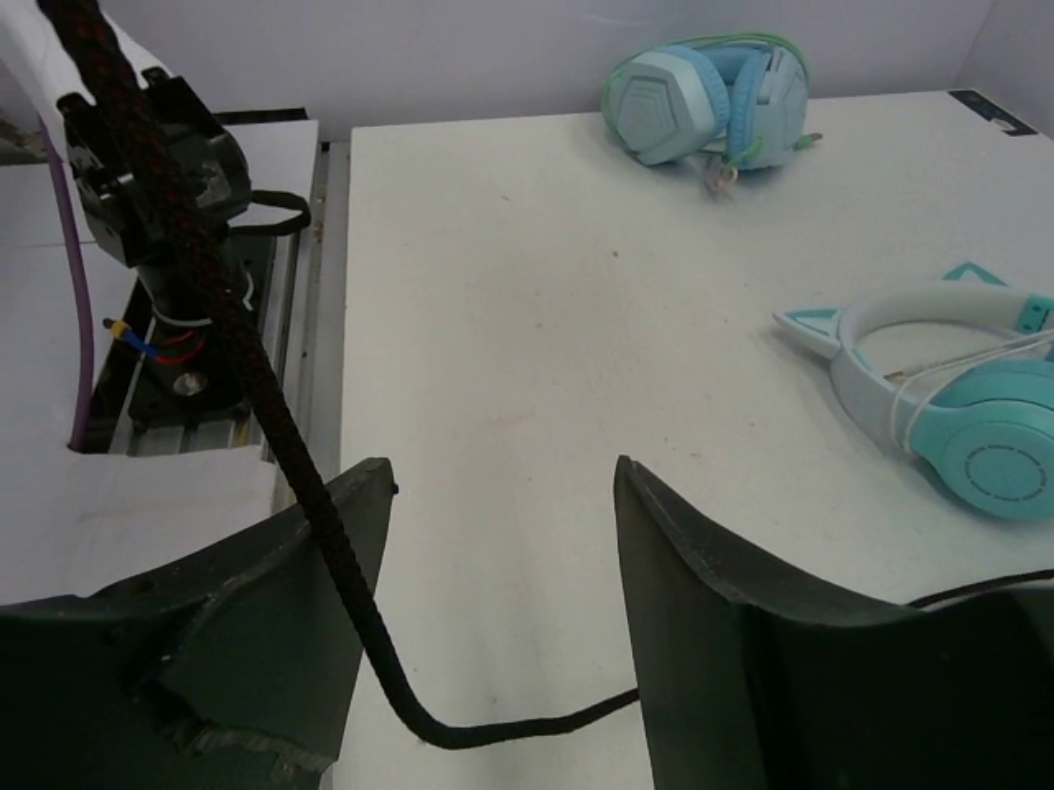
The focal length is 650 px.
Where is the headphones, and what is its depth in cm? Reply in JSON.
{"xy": [685, 94], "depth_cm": 51.2}
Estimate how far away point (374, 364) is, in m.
0.423
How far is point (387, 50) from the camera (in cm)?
63.0
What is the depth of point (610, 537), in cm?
33.9
